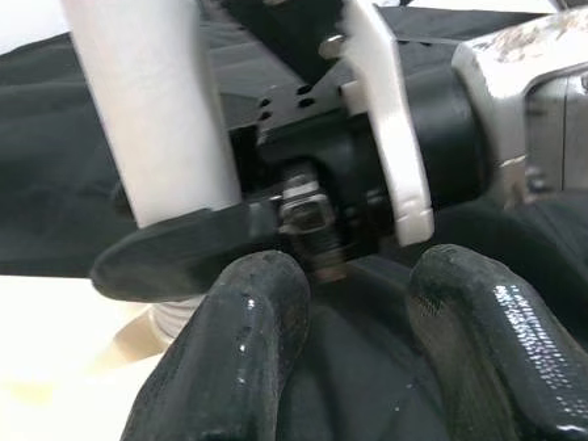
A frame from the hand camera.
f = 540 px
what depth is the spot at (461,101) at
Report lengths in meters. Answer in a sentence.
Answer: Looking through the camera, the spot at (461,101) is about 0.159 meters away.
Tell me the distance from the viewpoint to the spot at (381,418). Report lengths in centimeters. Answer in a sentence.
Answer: The estimated depth of the spot at (381,418) from the camera is 22.2 centimeters.
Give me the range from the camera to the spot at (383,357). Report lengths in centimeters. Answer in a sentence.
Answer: The spot at (383,357) is at a depth of 24.6 centimeters.
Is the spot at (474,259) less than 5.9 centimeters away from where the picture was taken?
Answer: No
